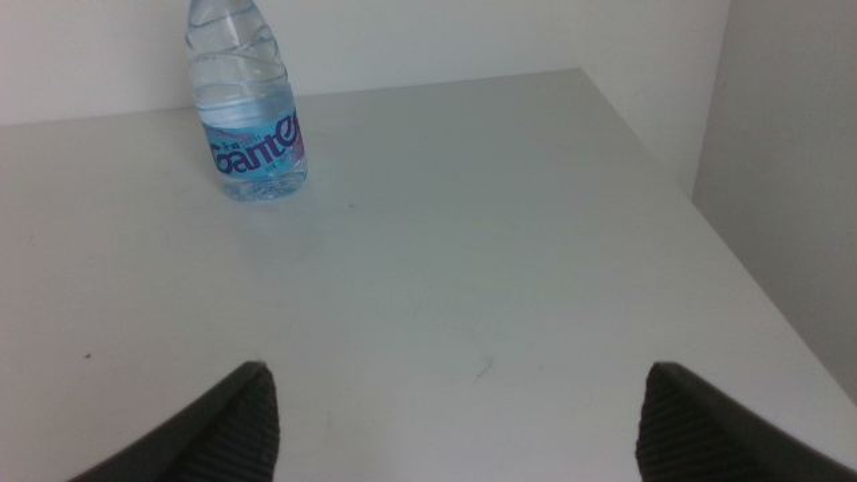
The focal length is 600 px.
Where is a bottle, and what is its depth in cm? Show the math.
Location: (239, 78)
Opposite edges: (197, 107), (290, 87)
Apparent size = √((290 − 197)² + (107 − 87)²) = 95 px
Real size ≈ 6.6 cm
Depth = focal length × real size ÷ apparent size = 600 × 6.6 ÷ 95 = 41.7 cm
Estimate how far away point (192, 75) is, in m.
0.415
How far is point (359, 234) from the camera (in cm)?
41.8
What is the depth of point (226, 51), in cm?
40.0
